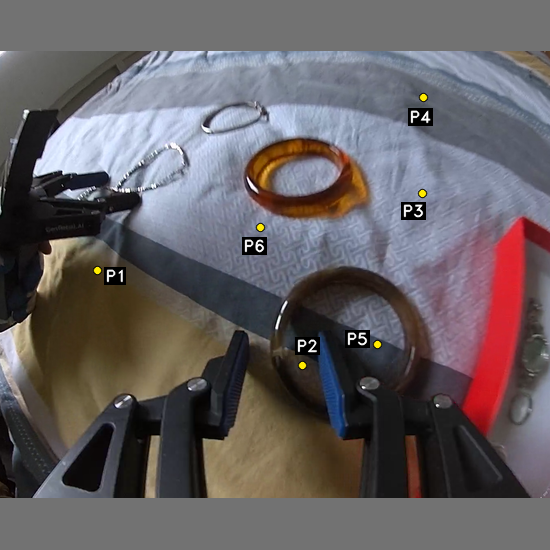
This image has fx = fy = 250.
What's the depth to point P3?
~14.1 cm

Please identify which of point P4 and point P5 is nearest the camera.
point P5

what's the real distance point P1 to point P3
~25.5 cm

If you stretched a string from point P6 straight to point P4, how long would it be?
~24.2 cm

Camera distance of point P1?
~17.2 cm

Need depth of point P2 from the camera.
~11.4 cm

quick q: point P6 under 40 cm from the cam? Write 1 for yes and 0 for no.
1

